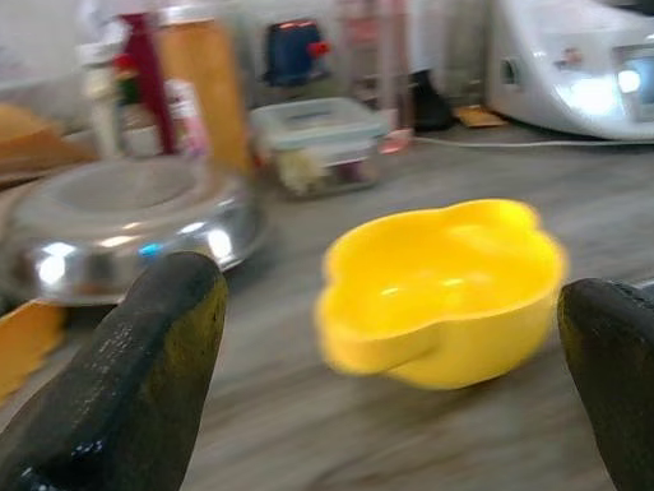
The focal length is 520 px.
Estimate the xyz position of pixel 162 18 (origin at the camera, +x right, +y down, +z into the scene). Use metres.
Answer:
(-0.123, -0.171, 0.398)

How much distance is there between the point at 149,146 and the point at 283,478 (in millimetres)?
375

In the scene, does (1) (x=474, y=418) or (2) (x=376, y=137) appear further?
(2) (x=376, y=137)

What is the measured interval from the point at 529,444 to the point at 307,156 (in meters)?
0.293

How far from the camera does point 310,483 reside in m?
0.196

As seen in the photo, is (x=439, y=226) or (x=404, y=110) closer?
(x=439, y=226)

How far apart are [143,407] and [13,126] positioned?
445 millimetres

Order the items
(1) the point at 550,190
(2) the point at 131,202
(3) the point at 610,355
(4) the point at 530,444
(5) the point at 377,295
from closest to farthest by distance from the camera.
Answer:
(3) the point at 610,355
(4) the point at 530,444
(5) the point at 377,295
(2) the point at 131,202
(1) the point at 550,190

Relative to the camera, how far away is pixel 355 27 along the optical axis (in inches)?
20.63

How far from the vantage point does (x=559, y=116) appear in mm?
502

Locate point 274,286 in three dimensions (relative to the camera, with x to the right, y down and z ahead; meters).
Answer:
(-0.033, 0.026, 0.333)

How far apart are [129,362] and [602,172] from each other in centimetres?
48.4

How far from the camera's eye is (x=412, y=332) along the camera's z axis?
0.185 meters

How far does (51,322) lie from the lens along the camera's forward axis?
289 millimetres

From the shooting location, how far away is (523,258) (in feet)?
0.789

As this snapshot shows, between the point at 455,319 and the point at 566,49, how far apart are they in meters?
0.426

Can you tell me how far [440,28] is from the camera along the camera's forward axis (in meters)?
0.635

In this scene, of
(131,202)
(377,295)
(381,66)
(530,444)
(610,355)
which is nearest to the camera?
(610,355)

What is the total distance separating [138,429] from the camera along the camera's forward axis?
64 millimetres

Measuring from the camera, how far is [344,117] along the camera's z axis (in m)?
0.471

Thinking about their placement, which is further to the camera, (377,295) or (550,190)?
(550,190)

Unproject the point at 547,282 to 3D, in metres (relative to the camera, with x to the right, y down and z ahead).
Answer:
(0.091, 0.015, 0.207)

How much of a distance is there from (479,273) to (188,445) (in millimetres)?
208
